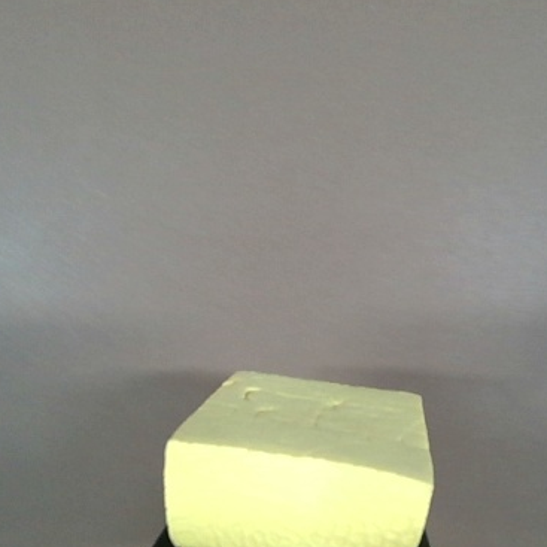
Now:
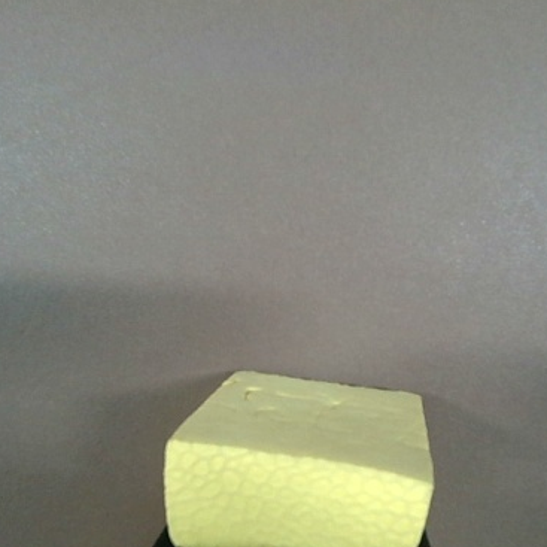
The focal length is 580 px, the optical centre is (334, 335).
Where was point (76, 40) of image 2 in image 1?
[459, 407]
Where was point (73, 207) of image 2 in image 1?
[464, 512]
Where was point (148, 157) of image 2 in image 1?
[509, 473]
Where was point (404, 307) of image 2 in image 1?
out of view
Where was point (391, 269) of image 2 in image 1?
out of view
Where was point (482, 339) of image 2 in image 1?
out of view
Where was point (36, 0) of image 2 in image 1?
[432, 387]
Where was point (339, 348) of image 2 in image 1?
out of view
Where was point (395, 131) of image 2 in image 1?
out of view
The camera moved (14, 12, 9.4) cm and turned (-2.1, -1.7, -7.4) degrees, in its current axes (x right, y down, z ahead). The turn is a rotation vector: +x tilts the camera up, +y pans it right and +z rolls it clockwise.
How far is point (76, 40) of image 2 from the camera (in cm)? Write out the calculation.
Match in image 1: (459, 407)
Lens distortion: small
Without the rotation = (459, 407) rotated by (2.1, 1.7, 7.4) degrees = (467, 403)
Parallax in x = 467 - 76 = 391 px
Pixels from centre = 467 - 334 = 133 px
Depth = (focal length * move right - pixels from centre * move ahead) / parallax = (580 * 14 - 133 * 9.4) / 391 = (8120 - 1250.2) / 391 = 6869.8 / 391 = 17.6 cm
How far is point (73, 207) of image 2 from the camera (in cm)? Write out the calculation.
Match in image 1: (464, 512)
Lens distortion: small
Without the rotation = (464, 512) rotated by (2.1, 1.7, 7.4) degrees = (458, 506)
Parallax in x = 458 - 73 = 385 px
Pixels from centre = 458 - 334 = 124 px
Depth = (focal length * move right - pixels from centre * move ahead) / parallax = (580 * 14 - 124 * 9.4) / 385 = (8120 - 1165.6) / 385 = 6954.4 / 385 = 18.1 cm
